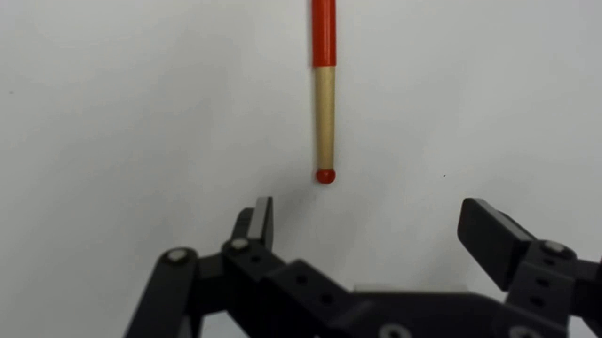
Q: what depth is the pen at (326, 117) at
A: 24.2 centimeters.
Q: What's the range from the camera to pixel (339, 82)?
A: 25.2 centimeters.
Q: How far back from the lens is pixel (273, 155)?
A: 25.3 centimeters.
Q: Could you estimate how far pixel (385, 37) is from the camera?
A: 25.3 centimeters.
Q: Determine whether pixel (359, 162) is positioned at a distance of less than 40 centimeters from the camera. Yes or no?
A: Yes.
